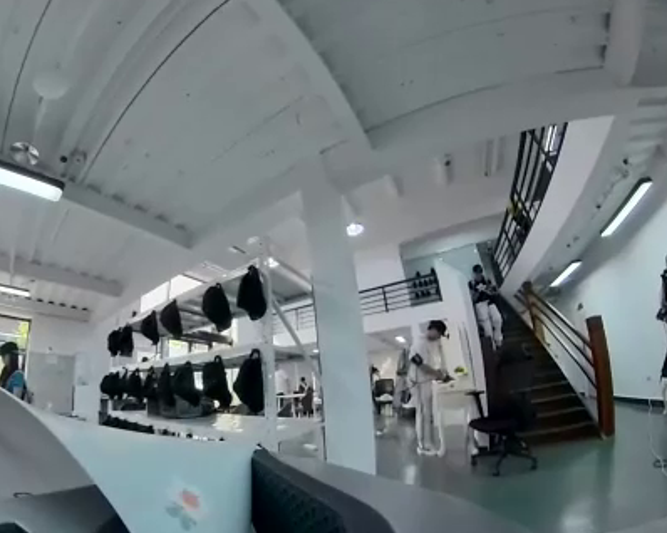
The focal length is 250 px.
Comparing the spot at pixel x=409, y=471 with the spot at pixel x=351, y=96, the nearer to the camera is the spot at pixel x=351, y=96.
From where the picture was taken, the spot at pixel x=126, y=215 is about 1.8 meters away.
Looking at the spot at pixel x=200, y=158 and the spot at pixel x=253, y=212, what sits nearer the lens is the spot at pixel x=200, y=158.
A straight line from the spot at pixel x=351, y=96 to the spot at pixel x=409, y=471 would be 3.1 meters long.
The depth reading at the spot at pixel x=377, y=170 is 1.9 meters.
